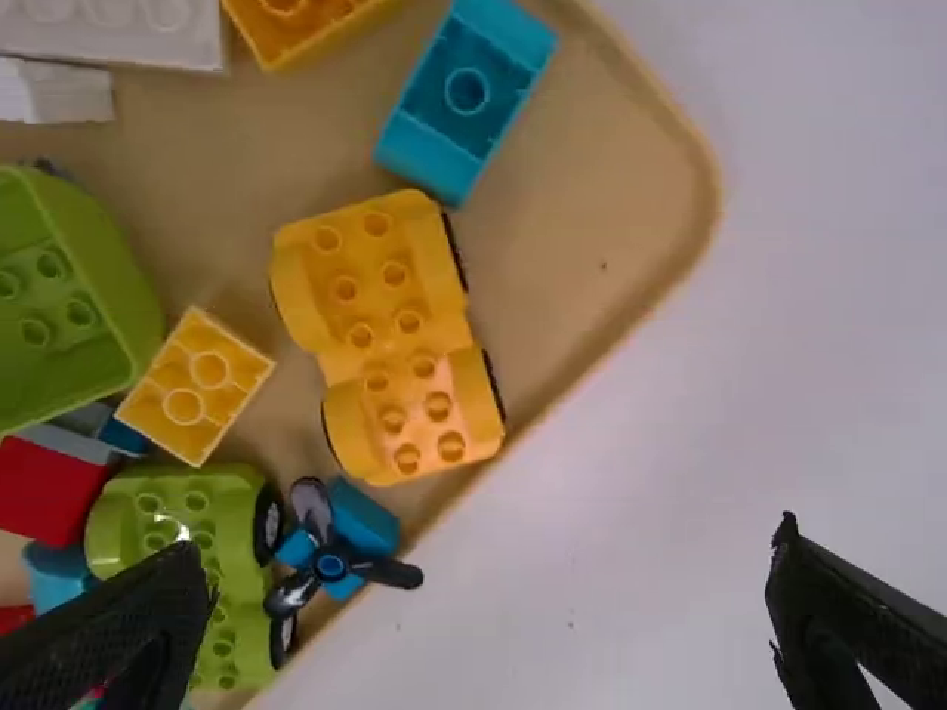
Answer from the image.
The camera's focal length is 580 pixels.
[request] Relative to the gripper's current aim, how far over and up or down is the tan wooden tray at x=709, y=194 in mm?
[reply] Just 78 millimetres right and 36 millimetres up.
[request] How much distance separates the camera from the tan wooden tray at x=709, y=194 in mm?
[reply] I'd say 203 millimetres.
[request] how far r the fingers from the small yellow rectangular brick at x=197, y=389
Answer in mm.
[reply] Looks like 140 millimetres.
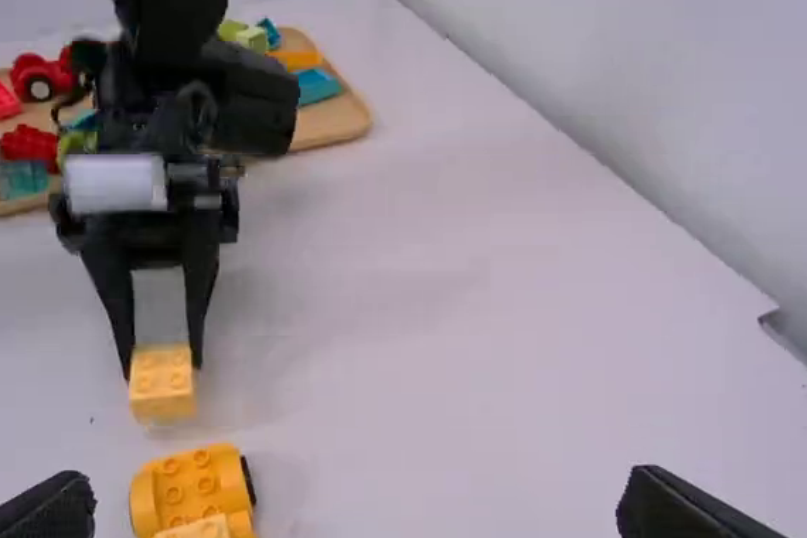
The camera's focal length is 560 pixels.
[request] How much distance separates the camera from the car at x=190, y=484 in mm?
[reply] I'd say 282 millimetres.
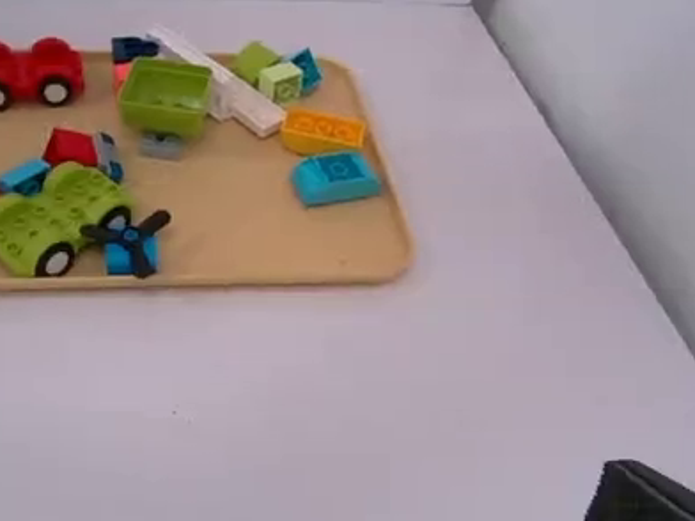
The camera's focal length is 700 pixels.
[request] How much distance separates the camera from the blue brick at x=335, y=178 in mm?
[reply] I'd say 517 millimetres.
